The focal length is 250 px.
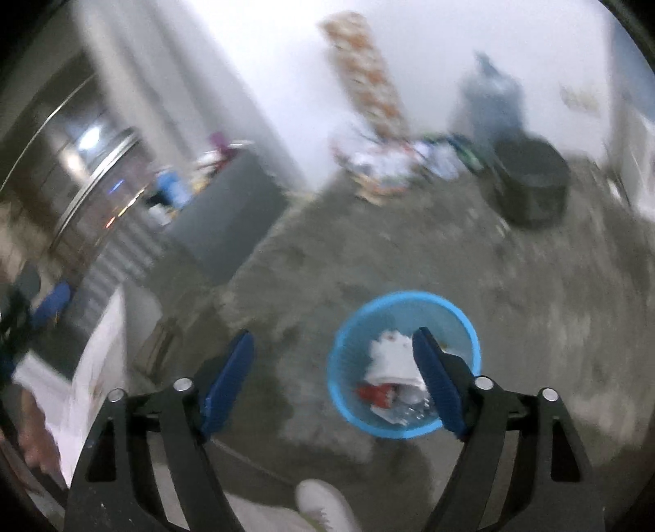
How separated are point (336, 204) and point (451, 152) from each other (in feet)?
1.891

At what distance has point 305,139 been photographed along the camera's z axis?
1.132 m

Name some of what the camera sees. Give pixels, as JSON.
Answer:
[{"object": "red wrapper", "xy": [374, 393]}, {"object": "white shoe", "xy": [323, 507]}]

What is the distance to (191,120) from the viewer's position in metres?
1.033

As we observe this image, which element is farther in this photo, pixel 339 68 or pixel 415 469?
pixel 339 68

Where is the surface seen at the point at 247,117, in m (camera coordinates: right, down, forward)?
(-0.424, -0.733, 1.016)

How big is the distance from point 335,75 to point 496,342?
1.453 m

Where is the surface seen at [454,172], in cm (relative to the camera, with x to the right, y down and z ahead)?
(48.7, -38.8, 88.5)

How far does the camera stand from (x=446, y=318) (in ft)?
1.289

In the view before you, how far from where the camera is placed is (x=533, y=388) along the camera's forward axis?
1.212 feet

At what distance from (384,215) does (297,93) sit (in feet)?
2.485

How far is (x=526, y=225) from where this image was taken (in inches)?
24.07

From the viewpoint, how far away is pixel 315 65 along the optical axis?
3.325 ft

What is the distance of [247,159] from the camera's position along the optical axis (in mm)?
1052

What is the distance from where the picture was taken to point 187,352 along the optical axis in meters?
0.938

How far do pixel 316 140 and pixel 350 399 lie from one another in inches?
47.00

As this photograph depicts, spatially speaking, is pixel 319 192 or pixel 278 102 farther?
pixel 319 192

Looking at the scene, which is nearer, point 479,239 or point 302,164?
point 479,239
